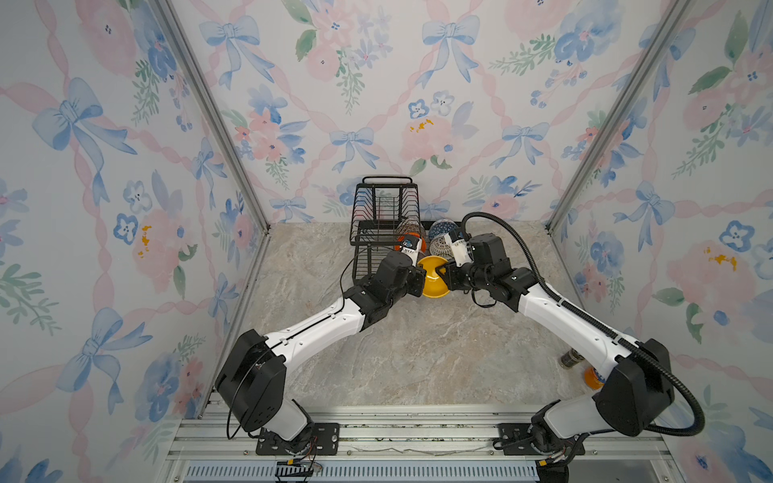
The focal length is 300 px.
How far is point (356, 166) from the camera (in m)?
1.06
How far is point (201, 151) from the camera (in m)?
0.86
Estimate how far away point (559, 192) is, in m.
1.15
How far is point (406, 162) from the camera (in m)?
1.06
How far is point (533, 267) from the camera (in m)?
0.55
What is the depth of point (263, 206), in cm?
119.1
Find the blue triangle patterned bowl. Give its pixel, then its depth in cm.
(444, 226), 115.5 cm
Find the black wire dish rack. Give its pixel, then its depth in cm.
(386, 207), 120.5 cm
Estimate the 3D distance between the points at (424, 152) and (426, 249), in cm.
33.6
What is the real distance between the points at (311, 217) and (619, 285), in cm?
110.2
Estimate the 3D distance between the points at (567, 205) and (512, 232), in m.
0.75
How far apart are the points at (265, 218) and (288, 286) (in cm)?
35.2
